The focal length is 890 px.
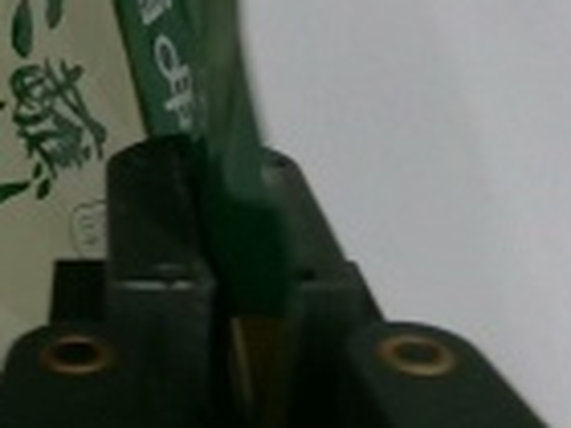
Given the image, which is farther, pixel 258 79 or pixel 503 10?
pixel 503 10

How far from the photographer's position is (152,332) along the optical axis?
7.7 centimetres

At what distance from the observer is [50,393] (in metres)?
0.063

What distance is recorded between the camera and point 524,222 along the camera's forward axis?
270 mm

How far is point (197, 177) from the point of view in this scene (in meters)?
0.091

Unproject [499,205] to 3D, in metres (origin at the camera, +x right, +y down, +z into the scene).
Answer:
(0.059, -0.003, 0.269)

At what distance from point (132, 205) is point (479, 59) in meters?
0.207

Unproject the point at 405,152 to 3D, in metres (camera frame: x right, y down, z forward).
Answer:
(0.033, -0.018, 0.262)

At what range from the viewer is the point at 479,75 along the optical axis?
275mm

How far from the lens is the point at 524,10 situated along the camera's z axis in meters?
0.284

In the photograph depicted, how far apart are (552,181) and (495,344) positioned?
52mm

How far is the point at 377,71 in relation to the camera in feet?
0.865

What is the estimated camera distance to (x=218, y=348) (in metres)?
0.082

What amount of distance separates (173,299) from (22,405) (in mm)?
19

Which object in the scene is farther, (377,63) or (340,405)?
(377,63)

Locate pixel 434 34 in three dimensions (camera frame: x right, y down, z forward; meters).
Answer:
(0.043, -0.054, 0.272)

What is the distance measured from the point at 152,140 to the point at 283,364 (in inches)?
1.22

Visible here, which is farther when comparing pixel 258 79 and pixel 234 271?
pixel 258 79

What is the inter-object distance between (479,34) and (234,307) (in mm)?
214

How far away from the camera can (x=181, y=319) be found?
7.8cm

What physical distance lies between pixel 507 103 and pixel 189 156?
20.0 cm

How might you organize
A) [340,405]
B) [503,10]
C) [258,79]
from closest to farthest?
1. [340,405]
2. [258,79]
3. [503,10]

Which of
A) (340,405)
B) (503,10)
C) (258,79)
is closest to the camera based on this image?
(340,405)
